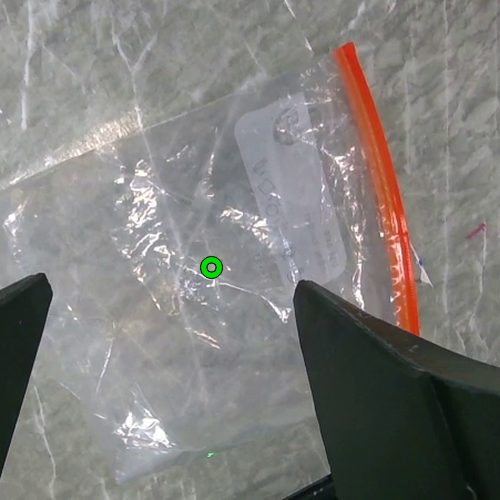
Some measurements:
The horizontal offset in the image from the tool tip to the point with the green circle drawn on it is 2.2 cm right.
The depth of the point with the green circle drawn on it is 32.2 cm.
